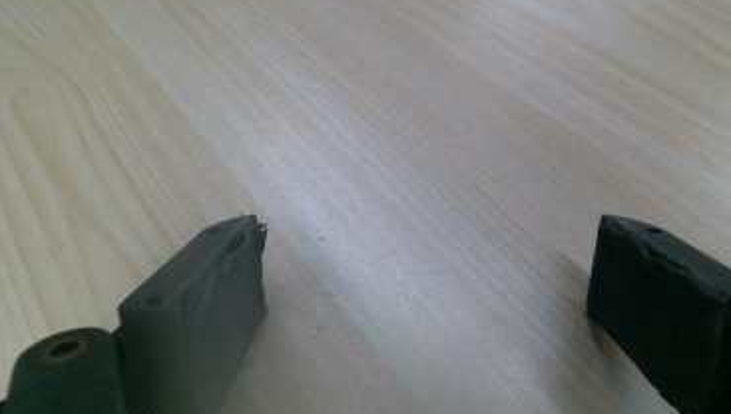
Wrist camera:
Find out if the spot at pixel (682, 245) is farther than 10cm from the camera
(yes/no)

No

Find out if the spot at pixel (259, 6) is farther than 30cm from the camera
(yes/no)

No

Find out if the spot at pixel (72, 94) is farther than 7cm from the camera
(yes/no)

Yes

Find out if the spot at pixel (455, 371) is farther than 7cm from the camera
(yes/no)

Yes

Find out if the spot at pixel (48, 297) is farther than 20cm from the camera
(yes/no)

No

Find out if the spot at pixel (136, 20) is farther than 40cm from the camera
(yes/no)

No

